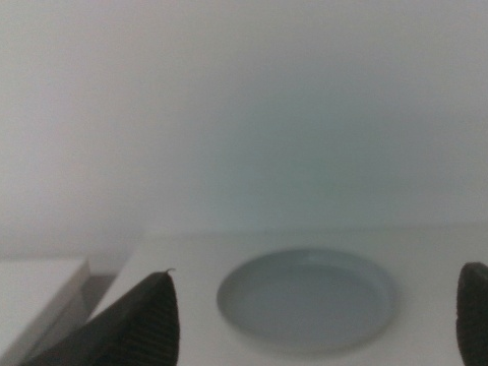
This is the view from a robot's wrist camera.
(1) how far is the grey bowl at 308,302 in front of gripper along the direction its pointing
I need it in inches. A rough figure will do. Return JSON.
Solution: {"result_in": 12}
